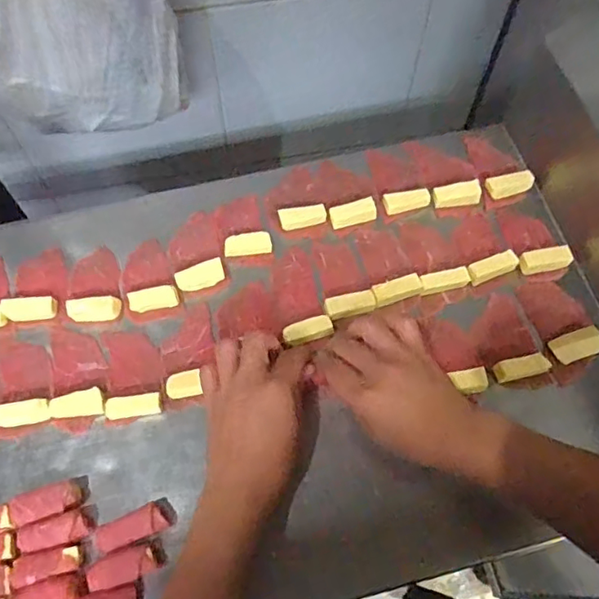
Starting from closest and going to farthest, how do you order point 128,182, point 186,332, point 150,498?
point 150,498
point 186,332
point 128,182

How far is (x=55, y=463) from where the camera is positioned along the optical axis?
0.491 metres

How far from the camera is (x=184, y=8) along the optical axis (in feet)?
2.250

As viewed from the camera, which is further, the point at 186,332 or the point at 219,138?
the point at 219,138

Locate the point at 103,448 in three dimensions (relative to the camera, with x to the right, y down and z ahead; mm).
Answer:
(-173, 131, 496)

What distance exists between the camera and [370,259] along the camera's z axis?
579 mm

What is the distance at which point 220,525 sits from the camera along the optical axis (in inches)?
15.36

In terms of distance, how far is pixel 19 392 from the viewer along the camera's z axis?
0.518 m

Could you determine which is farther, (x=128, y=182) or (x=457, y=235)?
(x=128, y=182)

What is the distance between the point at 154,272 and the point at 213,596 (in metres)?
0.312

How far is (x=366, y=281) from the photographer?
1.857 ft

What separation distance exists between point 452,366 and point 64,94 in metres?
0.489

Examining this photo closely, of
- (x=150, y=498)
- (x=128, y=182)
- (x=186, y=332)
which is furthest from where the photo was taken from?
(x=128, y=182)

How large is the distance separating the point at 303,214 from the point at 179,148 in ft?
1.224

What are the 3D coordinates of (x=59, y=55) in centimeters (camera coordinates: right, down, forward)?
(-23.8, -24.2, 55.9)

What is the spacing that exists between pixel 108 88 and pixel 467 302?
44.0 centimetres

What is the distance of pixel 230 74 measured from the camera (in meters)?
0.832

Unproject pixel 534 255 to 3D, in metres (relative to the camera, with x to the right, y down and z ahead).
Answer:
(0.235, -0.044, 0.562)

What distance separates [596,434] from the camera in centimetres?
52.2

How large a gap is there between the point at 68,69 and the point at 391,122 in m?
0.553

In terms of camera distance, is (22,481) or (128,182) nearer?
(22,481)

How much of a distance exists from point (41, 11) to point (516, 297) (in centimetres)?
52.5

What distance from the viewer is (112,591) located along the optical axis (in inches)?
16.84
